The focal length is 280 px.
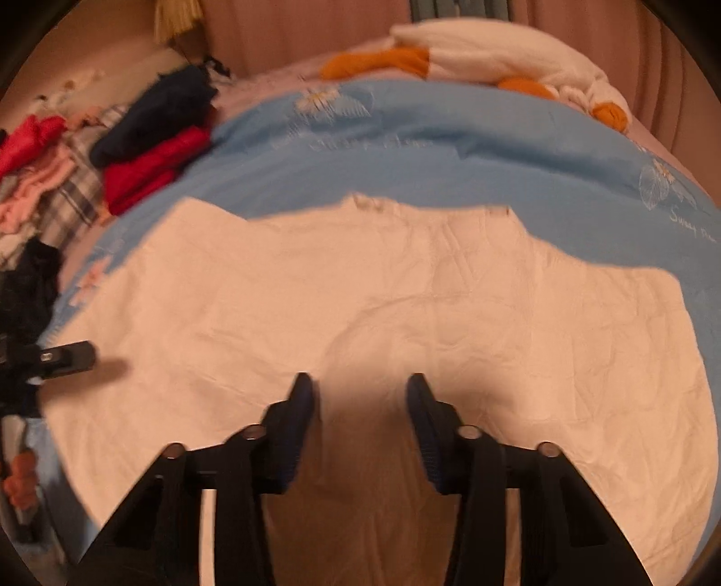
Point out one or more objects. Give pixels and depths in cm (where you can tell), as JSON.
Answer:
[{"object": "cream garment", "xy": [361, 293], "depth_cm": 15.6}, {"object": "white-and-orange bedding", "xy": [473, 50]}]

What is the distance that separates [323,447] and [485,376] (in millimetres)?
84

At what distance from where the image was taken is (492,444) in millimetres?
70

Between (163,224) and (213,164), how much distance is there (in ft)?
0.993

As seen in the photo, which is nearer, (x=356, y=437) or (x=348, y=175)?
(x=356, y=437)

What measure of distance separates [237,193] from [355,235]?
0.245m

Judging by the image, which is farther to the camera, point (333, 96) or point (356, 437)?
point (333, 96)

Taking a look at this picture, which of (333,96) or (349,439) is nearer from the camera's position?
(349,439)

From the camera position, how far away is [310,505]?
0.101 meters

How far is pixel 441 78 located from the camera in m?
0.374

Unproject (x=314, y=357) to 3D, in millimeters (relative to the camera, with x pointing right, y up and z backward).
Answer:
(-23, -24, -140)

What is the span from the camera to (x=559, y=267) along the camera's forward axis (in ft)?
0.504

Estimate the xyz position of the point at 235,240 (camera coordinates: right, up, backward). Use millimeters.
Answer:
(-94, 53, -190)

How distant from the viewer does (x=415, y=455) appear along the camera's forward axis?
111 mm

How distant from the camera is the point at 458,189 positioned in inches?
10.55

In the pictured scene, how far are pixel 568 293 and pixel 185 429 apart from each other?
24.6 cm

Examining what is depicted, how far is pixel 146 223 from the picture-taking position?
1.109 ft

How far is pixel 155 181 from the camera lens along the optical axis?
387mm
